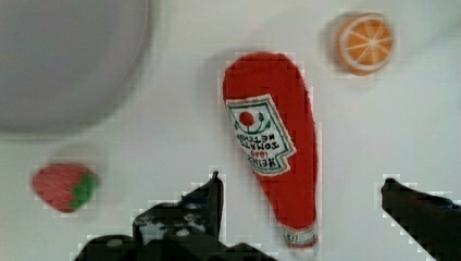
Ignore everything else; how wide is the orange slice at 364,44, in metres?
~0.048 metres.
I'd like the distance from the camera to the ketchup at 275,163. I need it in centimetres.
~27.7 centimetres.
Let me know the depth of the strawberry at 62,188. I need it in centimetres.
~29.1 centimetres.
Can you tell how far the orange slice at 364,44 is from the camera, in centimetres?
~27.9 centimetres.
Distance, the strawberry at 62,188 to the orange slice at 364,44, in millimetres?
~284 millimetres.
